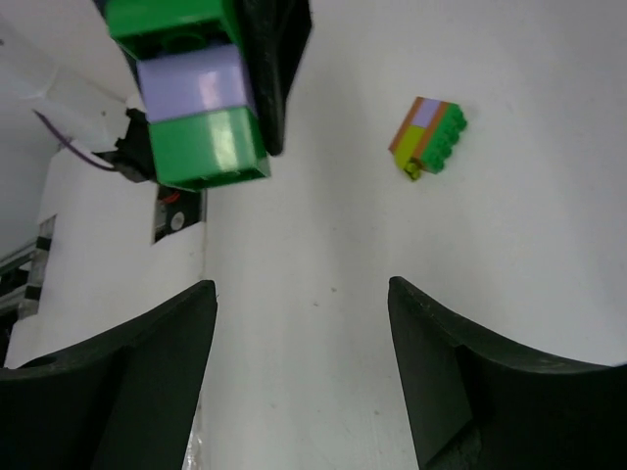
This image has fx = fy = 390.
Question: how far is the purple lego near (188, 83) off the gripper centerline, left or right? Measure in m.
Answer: 0.033 m left

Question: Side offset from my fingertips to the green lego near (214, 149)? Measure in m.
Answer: 0.026 m left

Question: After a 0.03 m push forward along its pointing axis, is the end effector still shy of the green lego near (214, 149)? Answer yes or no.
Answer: no

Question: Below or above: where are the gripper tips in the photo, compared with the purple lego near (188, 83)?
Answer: below

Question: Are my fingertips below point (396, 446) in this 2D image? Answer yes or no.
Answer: no

